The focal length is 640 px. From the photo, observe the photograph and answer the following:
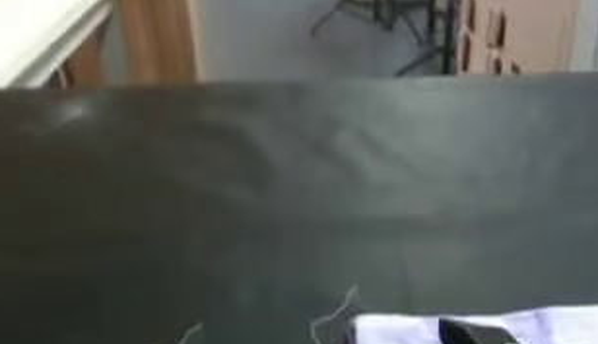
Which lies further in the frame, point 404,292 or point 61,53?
point 61,53

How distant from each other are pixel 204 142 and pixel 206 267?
0.404ft

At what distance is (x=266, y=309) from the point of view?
265 millimetres

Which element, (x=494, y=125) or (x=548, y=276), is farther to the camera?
(x=494, y=125)

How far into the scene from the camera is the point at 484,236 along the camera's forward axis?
0.995 feet

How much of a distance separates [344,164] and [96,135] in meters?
0.17

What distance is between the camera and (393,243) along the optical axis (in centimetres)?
30.2

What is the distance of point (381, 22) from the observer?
334.5cm

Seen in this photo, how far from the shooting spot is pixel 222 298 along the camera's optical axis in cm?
27.2

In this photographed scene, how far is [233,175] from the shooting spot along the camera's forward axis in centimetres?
36.2

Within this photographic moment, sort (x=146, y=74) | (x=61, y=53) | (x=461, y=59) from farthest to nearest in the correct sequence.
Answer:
(x=461, y=59) > (x=146, y=74) > (x=61, y=53)

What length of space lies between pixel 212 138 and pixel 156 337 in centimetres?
17.1

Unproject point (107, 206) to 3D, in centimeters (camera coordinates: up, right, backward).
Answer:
(-1.9, -10.2, -33.9)

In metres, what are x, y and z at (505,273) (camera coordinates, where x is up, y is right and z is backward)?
(-0.045, 0.091, -0.280)

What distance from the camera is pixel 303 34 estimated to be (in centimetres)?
329.6

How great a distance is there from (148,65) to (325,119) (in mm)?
661

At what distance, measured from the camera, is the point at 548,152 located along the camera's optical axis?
0.37 m

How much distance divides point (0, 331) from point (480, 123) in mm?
295

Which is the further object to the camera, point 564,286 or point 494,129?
point 494,129

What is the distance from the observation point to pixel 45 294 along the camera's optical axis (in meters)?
0.28

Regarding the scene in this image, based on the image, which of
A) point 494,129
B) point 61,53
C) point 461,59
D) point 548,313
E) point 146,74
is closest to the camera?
point 548,313

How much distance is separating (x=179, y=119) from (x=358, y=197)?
153mm

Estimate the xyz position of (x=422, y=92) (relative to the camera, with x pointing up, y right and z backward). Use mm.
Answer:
(56, 87, -452)
